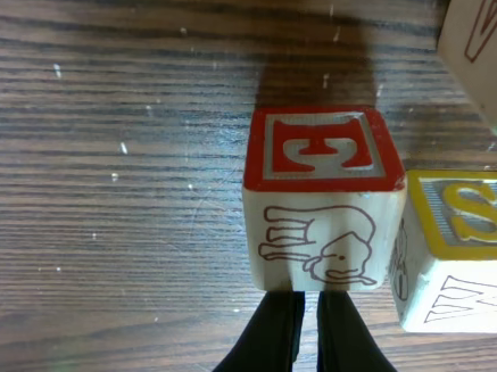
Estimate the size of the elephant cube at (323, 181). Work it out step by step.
Physical span ~ 4.0 cm
Edges: (322, 107), (326, 289)
Span in pixels = sqrt((326 - 322)**2 + (289 - 107)**2) = 182 px
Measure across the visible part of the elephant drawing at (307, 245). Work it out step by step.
Physical span ~ 2.1 cm
Edges: (259, 245), (370, 245)
Span in pixels = 370 - 259 = 111 px
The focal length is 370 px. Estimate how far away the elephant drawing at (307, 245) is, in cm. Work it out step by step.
Distance from the camera = focal length * physical span / span in pixels = 370 * 2.1 / 111 = 7.0 cm
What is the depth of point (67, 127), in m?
0.090
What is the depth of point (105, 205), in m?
0.107
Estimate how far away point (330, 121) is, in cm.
8.1
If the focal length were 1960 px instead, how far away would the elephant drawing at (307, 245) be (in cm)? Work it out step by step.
Distance from the camera = focal length * physical span / span in pixels = 1960 * 2.1 / 111 = 37.1 cm
